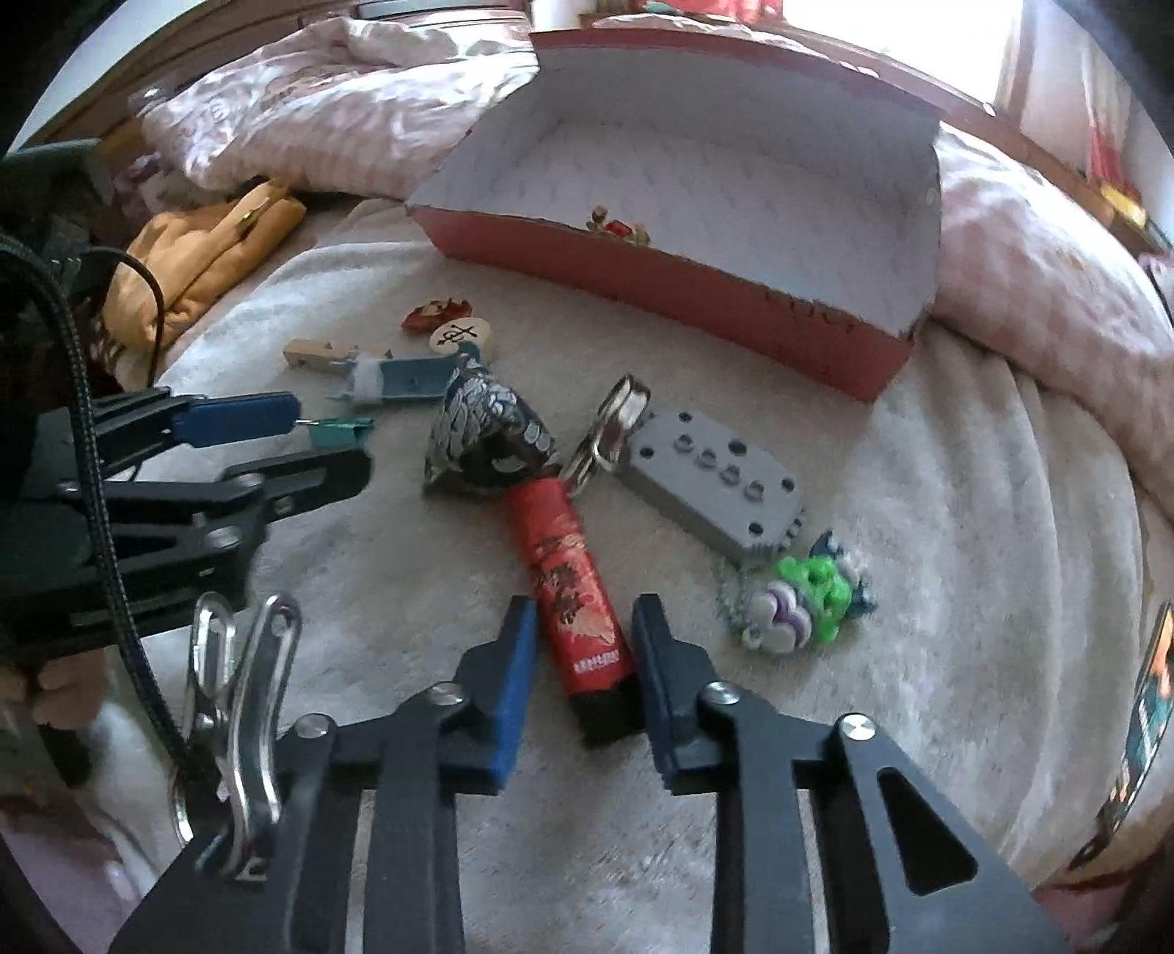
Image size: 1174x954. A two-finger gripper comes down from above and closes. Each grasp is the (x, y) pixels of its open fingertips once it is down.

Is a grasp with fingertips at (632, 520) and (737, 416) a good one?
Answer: Yes

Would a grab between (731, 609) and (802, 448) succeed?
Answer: No

